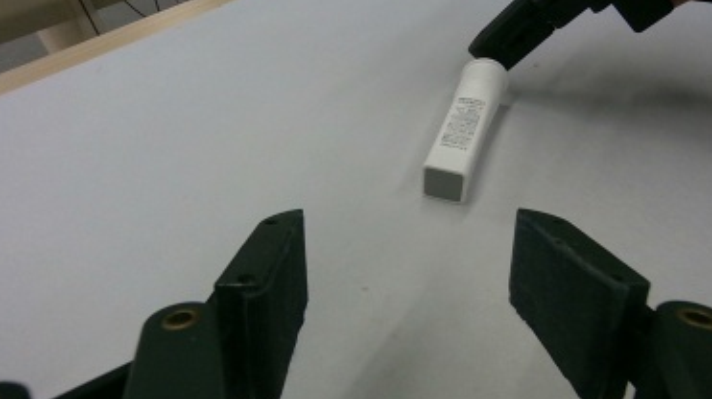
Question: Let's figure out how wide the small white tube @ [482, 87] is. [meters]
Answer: 0.020 m.

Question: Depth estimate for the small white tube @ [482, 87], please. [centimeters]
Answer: 21.4 cm.

